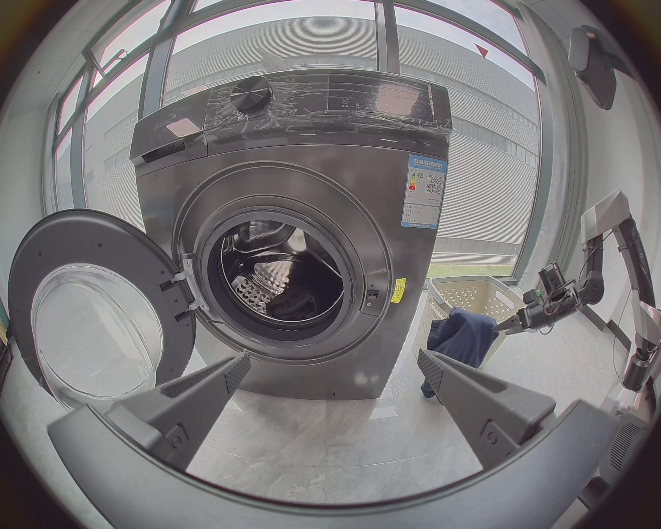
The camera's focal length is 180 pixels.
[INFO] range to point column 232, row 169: 234 millimeters.
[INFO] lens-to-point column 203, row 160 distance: 222 millimeters.
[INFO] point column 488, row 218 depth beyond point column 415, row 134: 827 millimeters.
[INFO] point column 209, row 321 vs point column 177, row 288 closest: Point column 177, row 288.
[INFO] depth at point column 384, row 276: 311 millimeters.
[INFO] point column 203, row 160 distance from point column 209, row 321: 363 millimeters.
